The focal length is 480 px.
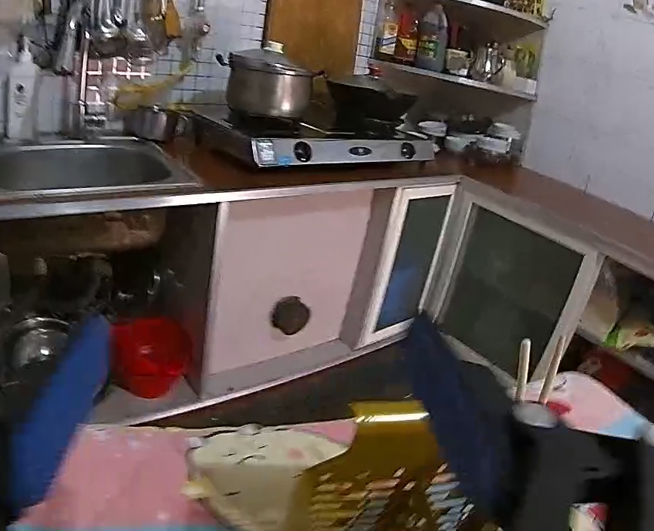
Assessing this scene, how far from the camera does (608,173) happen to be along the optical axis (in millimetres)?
1684

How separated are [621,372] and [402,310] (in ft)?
2.767

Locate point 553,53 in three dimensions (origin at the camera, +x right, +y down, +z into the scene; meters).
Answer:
(1.008, -0.852, 1.737)

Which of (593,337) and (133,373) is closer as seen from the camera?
(133,373)

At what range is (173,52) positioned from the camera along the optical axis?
4.261 ft

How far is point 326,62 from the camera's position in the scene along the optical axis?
169.1 centimetres

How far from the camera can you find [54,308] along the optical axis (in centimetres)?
119.2

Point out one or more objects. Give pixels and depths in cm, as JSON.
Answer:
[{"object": "steel sink", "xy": [76, 169], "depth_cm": 97.6}, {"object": "gas stove", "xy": [314, 145], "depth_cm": 121.0}, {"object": "red bucket", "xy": [150, 354], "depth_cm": 123.9}, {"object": "cartoon-print cloth", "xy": [128, 507], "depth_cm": 30.4}]

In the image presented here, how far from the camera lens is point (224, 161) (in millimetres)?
1199

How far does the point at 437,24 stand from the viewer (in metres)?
1.741

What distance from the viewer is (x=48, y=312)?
1.184 meters

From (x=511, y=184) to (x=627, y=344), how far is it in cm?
70.5

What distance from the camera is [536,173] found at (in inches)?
74.61

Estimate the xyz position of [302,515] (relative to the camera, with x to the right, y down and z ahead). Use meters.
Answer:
(-0.008, 0.135, 0.232)

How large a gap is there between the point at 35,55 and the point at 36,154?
12.12 inches

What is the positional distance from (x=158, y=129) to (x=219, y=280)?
19.93 inches

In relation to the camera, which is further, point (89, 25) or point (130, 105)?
point (130, 105)
